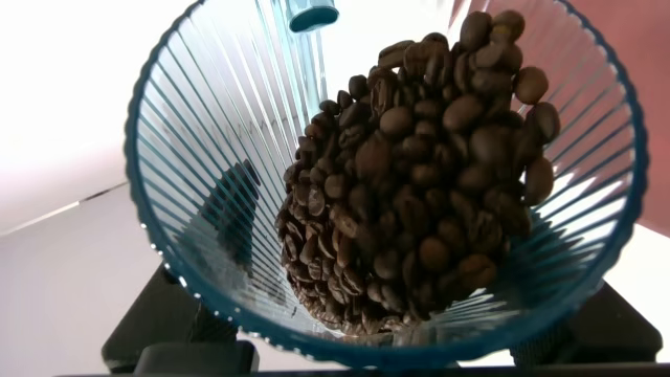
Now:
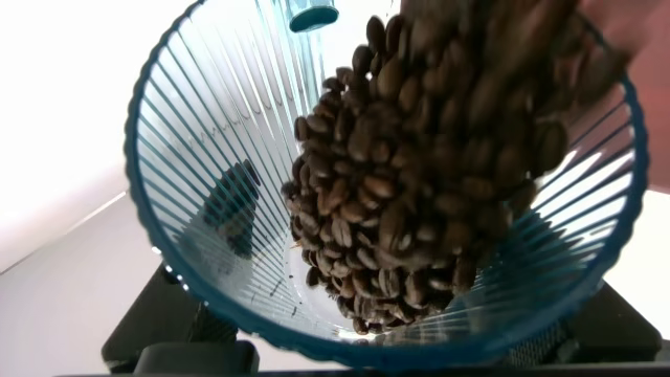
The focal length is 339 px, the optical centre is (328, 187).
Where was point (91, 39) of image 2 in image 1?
[91, 29]
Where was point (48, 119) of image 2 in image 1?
[18, 104]
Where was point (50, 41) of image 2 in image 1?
[45, 22]
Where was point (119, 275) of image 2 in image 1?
[56, 292]
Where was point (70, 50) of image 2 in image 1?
[65, 36]
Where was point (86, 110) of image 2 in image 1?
[65, 102]
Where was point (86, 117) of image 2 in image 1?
[62, 110]
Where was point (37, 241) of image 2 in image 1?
out of view
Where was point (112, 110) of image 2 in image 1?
[94, 107]
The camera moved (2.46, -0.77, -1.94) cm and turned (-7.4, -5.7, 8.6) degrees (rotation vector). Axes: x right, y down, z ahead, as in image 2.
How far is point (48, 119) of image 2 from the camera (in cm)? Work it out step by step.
Same point in image 1: (18, 104)
Lens distortion: small
With the camera's turn undone = (18, 104) rotated by (7.4, 5.7, -8.6) degrees = (56, 108)
Parallax in y = 108 - 119 = -11 px
Pixels from centre = 108 - 187 = -79 px
Depth = (focal length * move down - pixels from centre * move ahead) / parallax = (339 * (-0.77) - (-79) * (-1.94)) / (-11) = (-261.03 - 153.26) / (-11) = -414.29 / (-11) = 37.7 cm
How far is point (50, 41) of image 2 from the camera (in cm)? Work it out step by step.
Same point in image 1: (45, 22)
Lens distortion: small
With the camera's turn undone = (45, 22) rotated by (7.4, 5.7, -8.6) degrees = (59, 23)
Parallax in y = 23 - 41 = -18 px
Pixels from centre = 23 - 187 = -164 px
Depth = (focal length * move down - pixels from centre * move ahead) / parallax = (339 * (-0.77) - (-164) * (-1.94)) / (-18) = (-261.03 - 318.16) / (-18) = -579.19 / (-18) = 32.2 cm
